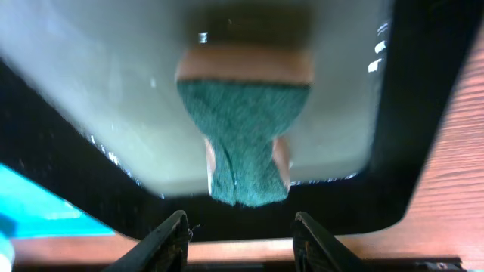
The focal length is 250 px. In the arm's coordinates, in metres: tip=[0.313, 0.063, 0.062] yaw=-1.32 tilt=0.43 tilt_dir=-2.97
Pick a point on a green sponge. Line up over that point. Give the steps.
Green sponge: at (244, 113)
Where the gripper would land: (242, 155)
Error right in the picture ~ 0.001 m
Error up in the picture ~ 0.027 m
Picture right, in the arm's axes = (cos(yaw), sin(yaw)) = (cos(-1.32), sin(-1.32)) = (0.248, -0.969)
Picture up, in the arm's axes = (-sin(yaw), cos(yaw)) = (0.969, 0.248)
Move = error right * picture right + error up * picture up = 0.001 * (0.248, -0.969) + 0.027 * (0.969, 0.248) = (0.026, 0.006) m
Goal = tip + move = (0.313, 0.063) + (0.026, 0.006) = (0.339, 0.069) m
Distance to move = sqrt(0.026**2 + 0.006**2) = 0.027 m
Lined up already (within 0.02 m)? 0.027 >= 0.02, so no
